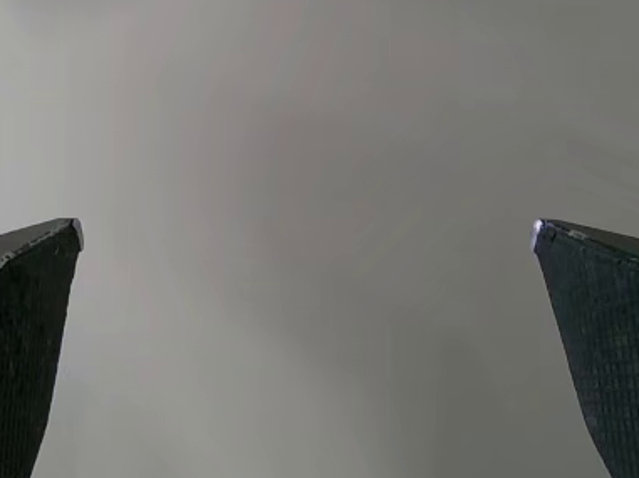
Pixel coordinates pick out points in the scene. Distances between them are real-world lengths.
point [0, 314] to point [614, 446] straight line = 7.5 centimetres.
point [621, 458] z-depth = 8.6 centimetres.
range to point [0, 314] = 6.8 centimetres.
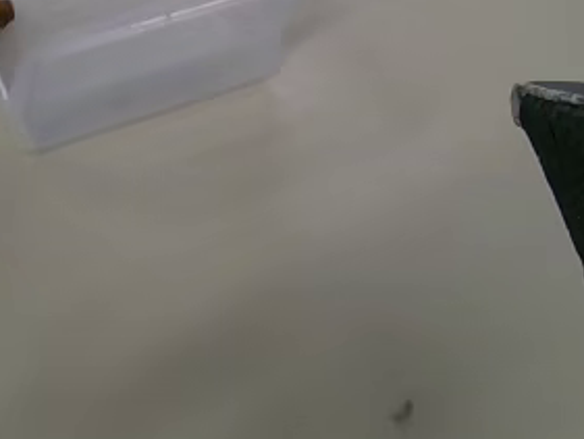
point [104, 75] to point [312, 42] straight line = 8.0 centimetres.
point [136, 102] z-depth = 24.4 centimetres.
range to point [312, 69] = 27.2 centimetres.
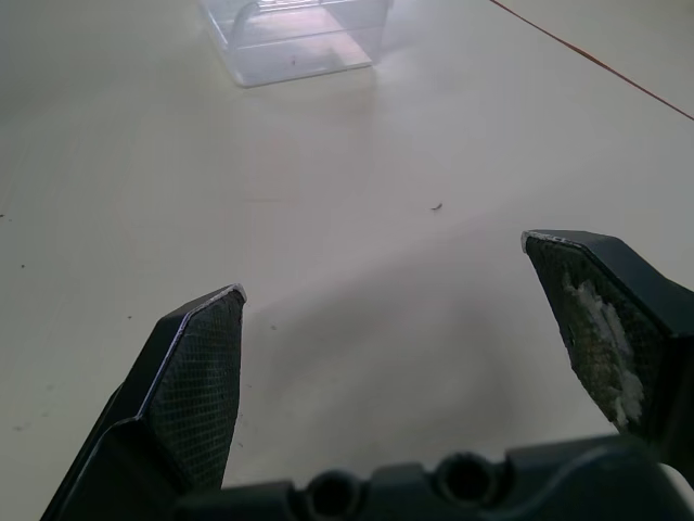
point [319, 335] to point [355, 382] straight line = 1.8 centimetres.
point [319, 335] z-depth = 13.2 centimetres.
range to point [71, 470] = 5.5 centimetres.
